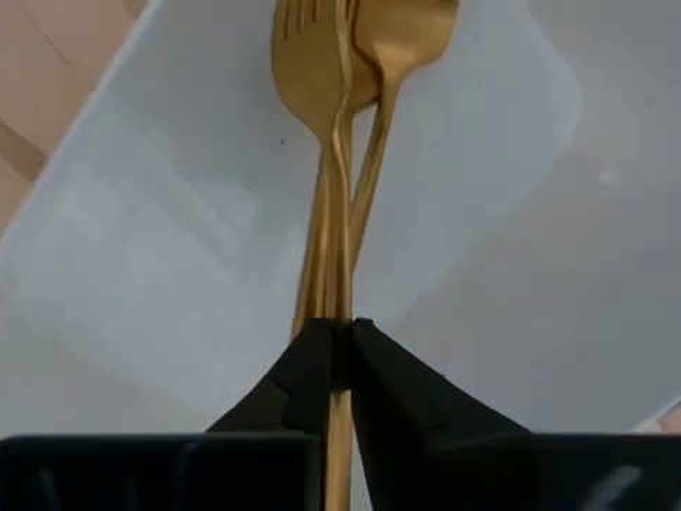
Query: When you look at this photo, can you tell me which of the two, the point at (95, 60) or the point at (673, 107), is positioned farther away from the camera that took it? Answer in a sentence.
Result: The more distant is the point at (673, 107).
Query: I want to know how far the point at (146, 129) is from the camera. Tell me briefly.
Result: 13.0 cm, roughly.
Query: How far off is the point at (75, 256) from whoever took this picture? Tell me briefly.
Result: 14.2 cm, roughly.
Query: In this picture, how far from the camera is the point at (268, 408)? Answer in a sentence.
Result: It's 6.4 cm away.
Query: How far apart, point to point, are the point at (151, 195) and the point at (673, 107)? Tell me briefly.
Result: Roughly 18.5 cm in a straight line.
Query: What's the spatial distance between the point at (268, 408) and the point at (95, 60)? Tell me briefly.
Result: 10.7 cm
